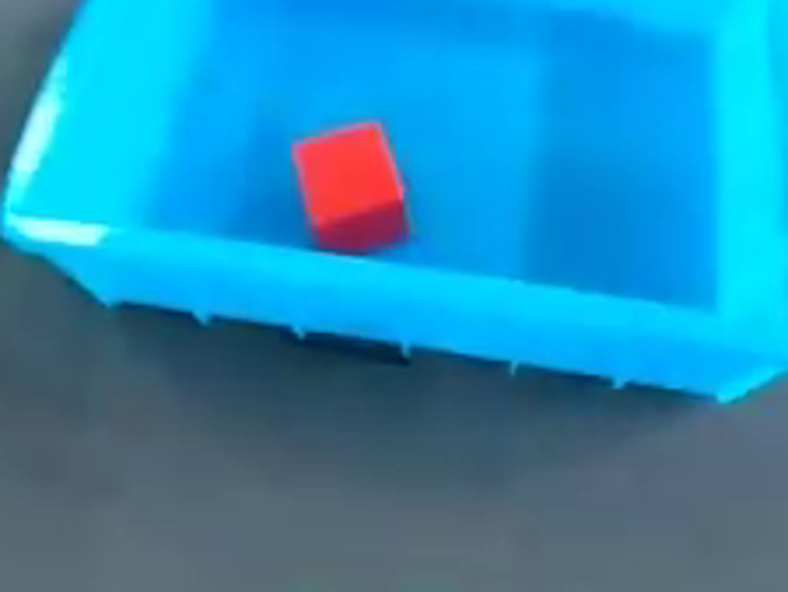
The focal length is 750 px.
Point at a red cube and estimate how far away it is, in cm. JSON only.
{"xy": [344, 169], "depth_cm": 22.3}
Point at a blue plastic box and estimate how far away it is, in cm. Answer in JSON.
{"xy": [579, 47], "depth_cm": 26.8}
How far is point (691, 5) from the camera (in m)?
0.252
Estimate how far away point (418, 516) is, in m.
0.229
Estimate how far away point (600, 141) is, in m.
0.258
